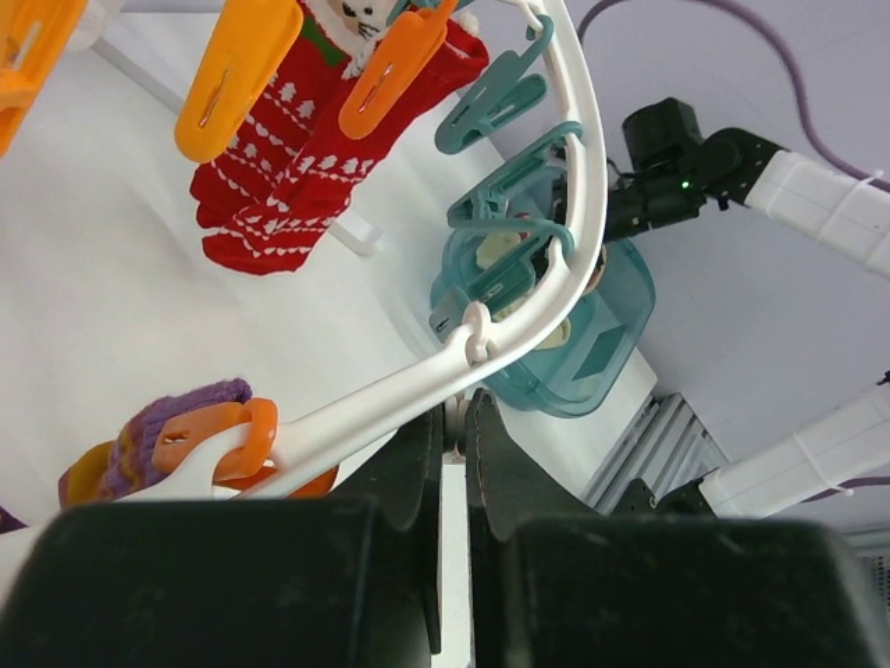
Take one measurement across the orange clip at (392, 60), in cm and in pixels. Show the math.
Real size ≈ 2.0 cm
Edges: (377, 49), (415, 78)
Apparent size = √((415 - 377)² + (78 - 49)²) = 48 px
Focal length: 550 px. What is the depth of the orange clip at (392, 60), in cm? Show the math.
Distance from the camera = focal length × real size / apparent size = 550 × 2.0 / 48 = 22.9 cm
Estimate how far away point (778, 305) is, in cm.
73.4
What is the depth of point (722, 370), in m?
0.82
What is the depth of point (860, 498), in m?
0.75
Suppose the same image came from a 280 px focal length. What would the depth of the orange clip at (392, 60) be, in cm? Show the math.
Distance from the camera = focal length × real size / apparent size = 280 × 2.0 / 48 = 11.7 cm
